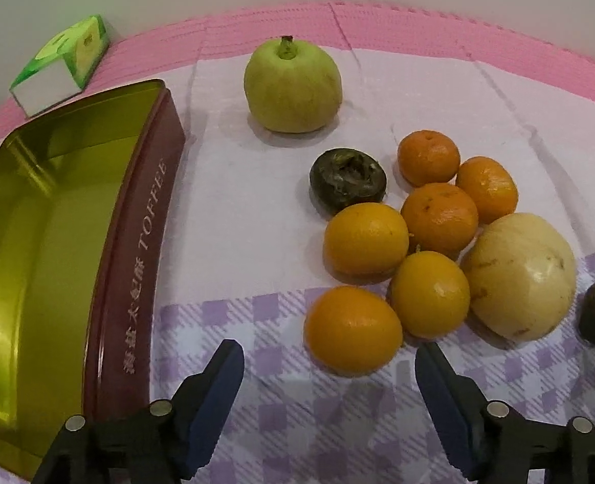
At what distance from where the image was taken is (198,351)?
0.458ft

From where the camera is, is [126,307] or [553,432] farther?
[126,307]

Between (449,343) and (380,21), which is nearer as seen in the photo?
(449,343)

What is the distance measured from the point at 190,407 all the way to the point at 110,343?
60 mm

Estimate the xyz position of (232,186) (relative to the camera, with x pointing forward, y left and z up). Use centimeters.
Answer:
(18.7, 4.0, 3.4)

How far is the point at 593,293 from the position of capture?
12.5cm

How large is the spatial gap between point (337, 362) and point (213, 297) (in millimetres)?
71

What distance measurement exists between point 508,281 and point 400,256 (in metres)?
0.052

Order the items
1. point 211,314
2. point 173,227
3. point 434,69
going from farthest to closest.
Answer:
point 434,69 → point 173,227 → point 211,314

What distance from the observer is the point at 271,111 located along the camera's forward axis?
18.0cm

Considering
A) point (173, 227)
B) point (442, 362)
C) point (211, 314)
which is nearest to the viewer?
point (442, 362)

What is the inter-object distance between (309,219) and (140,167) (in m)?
0.096

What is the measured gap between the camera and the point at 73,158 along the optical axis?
21.3 centimetres

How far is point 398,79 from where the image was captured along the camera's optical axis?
0.245 meters

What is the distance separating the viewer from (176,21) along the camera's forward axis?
331 millimetres

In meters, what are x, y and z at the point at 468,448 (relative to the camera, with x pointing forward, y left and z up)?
(0.056, -0.041, -0.050)

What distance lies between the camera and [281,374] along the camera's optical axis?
0.134 meters

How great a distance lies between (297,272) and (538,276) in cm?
11.6

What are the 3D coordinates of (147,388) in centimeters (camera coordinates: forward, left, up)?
(13.0, 7.6, -7.0)

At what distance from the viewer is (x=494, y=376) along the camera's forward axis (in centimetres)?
12.8

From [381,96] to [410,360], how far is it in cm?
20.1

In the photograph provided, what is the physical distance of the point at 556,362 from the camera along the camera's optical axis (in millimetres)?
127

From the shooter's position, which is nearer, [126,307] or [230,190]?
[126,307]
